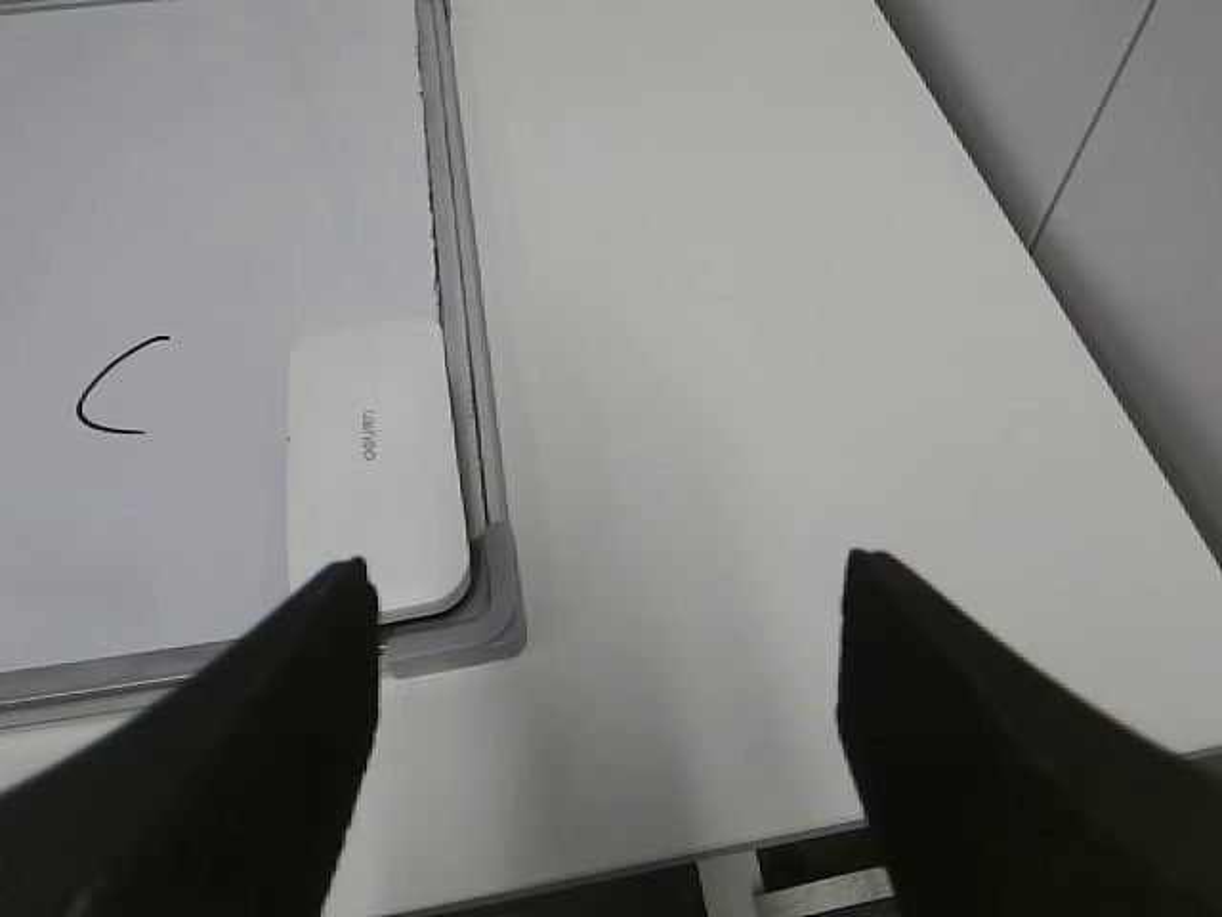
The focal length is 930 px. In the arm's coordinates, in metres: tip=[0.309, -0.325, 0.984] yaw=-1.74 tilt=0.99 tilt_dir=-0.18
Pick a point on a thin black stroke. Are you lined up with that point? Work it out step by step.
Thin black stroke: at (155, 339)
Spot straight below the gripper: (588, 859)
Error right in the picture ≈ -0.189 m
Error up in the picture ≈ 0.215 m
Picture right, in the arm's axes = (cos(yaw), sin(yaw)) = (cos(-1.74), sin(-1.74)) = (-0.168, -0.986)
Picture up, in the arm's axes = (-sin(yaw), cos(yaw)) = (0.986, -0.168)
Move = error right × picture right + error up × picture up = -0.189 × (-0.168, -0.986) + 0.215 × (0.986, -0.168) = (0.244, 0.150) m
Goal = tip + move = (0.309, -0.325) + (0.244, 0.150) = (0.553, -0.175) m
Distance to move = √(0.244² + 0.150²) = 0.286 m
Lined up (within 0.02 m)? 0.286 ≥ 0.02, so no
